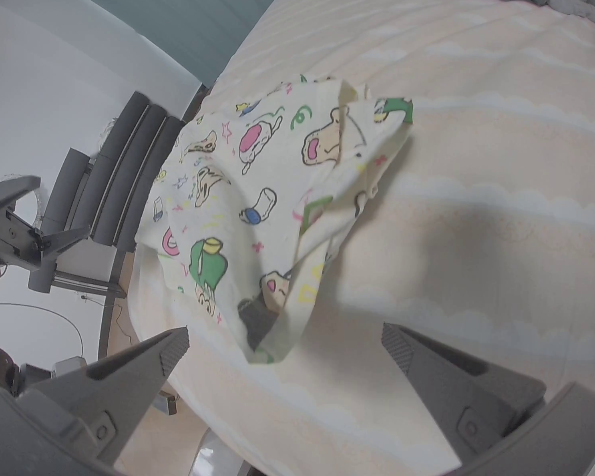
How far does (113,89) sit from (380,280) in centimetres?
205.6

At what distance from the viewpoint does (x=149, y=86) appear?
119.5cm

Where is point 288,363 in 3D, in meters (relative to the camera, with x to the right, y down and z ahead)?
(-0.005, 0.085, 0.130)

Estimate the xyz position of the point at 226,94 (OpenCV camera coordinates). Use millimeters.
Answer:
(-135, -277, 334)

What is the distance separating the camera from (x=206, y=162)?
0.600 feet

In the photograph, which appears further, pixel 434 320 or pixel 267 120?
pixel 267 120

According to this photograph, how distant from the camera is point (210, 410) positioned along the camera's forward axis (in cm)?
14.6

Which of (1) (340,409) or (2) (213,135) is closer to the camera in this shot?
(1) (340,409)

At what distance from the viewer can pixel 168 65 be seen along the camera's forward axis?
4.146 ft

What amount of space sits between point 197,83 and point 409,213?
2311mm

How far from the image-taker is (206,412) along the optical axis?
14.8cm

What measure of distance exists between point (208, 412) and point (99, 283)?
2014 mm

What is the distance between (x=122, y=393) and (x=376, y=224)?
0.482 ft

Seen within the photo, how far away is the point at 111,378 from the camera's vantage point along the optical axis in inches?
1.48

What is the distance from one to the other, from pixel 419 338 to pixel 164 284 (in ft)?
0.88

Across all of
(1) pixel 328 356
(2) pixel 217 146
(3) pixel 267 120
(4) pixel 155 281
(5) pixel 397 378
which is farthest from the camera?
(4) pixel 155 281

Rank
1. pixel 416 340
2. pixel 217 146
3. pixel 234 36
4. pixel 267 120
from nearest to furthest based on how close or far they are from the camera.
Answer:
pixel 416 340, pixel 267 120, pixel 217 146, pixel 234 36

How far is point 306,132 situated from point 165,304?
0.785 ft

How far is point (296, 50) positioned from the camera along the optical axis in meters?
0.25

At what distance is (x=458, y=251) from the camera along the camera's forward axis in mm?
103

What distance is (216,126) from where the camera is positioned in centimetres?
20.8

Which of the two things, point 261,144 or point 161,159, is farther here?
point 161,159

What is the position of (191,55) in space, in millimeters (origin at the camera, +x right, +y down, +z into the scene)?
(-883, -1558, 1250)
